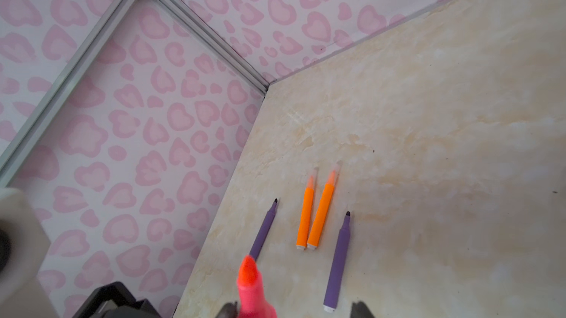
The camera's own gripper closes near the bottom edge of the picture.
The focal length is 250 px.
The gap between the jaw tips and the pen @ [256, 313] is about 0.018 metres.
